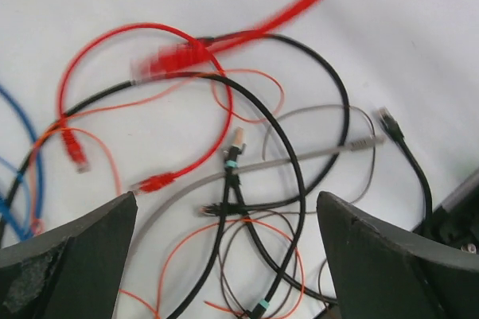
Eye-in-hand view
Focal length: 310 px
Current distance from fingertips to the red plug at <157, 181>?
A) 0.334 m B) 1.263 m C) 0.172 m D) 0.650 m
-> C
